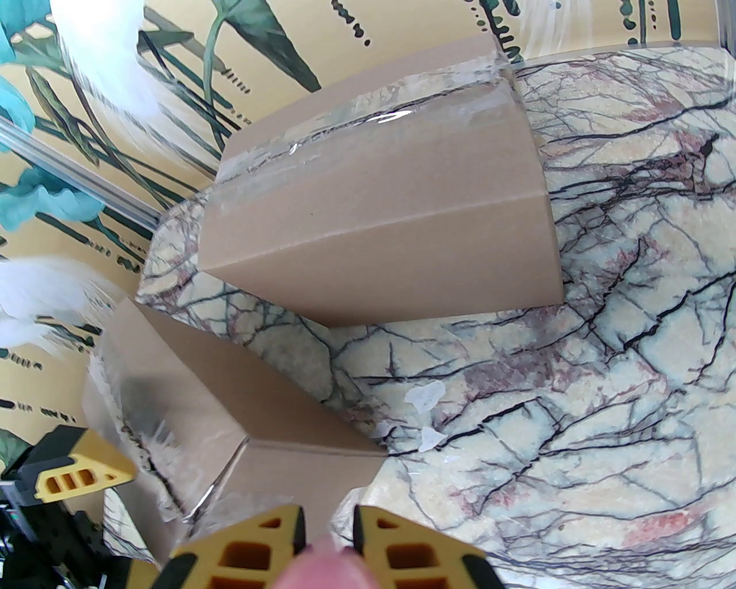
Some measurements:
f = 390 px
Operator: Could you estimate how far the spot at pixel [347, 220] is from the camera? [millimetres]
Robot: 196 mm
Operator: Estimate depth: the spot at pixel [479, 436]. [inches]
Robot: 10.5 in
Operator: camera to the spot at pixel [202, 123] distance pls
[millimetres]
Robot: 555 mm
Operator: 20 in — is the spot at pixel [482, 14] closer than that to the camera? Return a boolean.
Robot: true
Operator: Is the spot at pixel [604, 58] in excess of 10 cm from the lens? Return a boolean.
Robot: true
